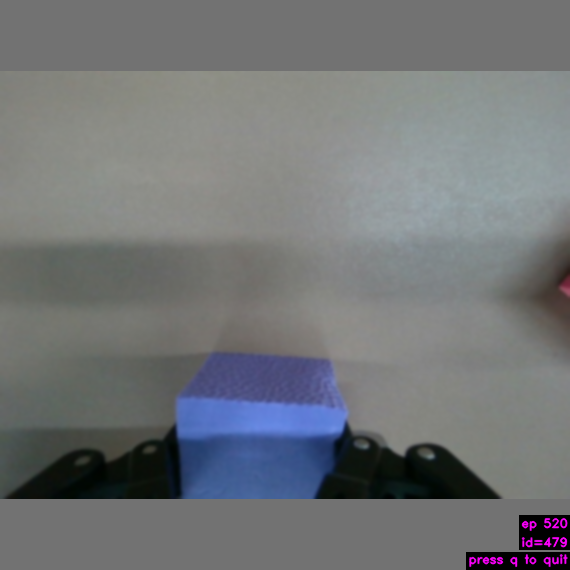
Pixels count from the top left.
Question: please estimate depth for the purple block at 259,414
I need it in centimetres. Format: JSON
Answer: {"value_cm": 11.4}

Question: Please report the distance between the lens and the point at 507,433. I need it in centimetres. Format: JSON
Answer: {"value_cm": 18.0}

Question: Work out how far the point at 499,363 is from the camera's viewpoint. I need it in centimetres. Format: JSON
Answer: {"value_cm": 17.4}

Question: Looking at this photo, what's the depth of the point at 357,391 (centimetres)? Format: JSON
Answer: {"value_cm": 17.6}

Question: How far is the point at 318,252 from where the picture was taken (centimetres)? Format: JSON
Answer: {"value_cm": 16.7}

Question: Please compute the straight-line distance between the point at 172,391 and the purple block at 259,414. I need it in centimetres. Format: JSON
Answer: {"value_cm": 7.7}

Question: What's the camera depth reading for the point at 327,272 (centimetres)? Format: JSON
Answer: {"value_cm": 16.8}

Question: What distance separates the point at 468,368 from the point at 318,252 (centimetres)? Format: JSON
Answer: {"value_cm": 9.7}

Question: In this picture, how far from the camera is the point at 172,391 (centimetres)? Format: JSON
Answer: {"value_cm": 17.4}

